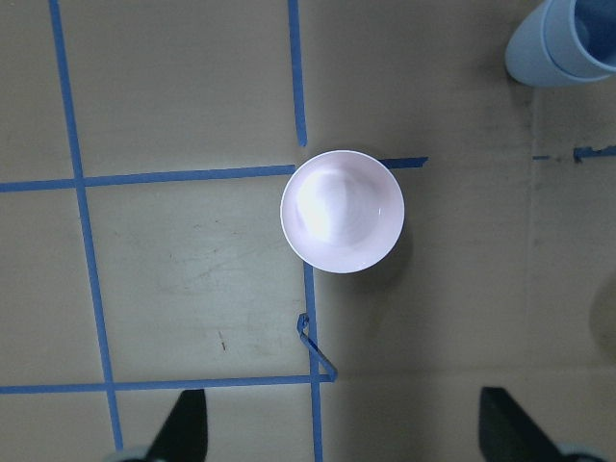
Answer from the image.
The camera is separated from point column 580, row 98 by 44.4 centimeters.
The depth of point column 552, row 338 is 49.2 centimeters.
By my estimate, point column 145, row 77 is 45.2 centimeters from the camera.
Point column 248, row 334 lies at roughly 50.0 centimeters from the camera.
The estimated depth of point column 464, row 258 from the camera is 47.8 centimeters.
Point column 22, row 393 lies at roughly 52.0 centimeters from the camera.
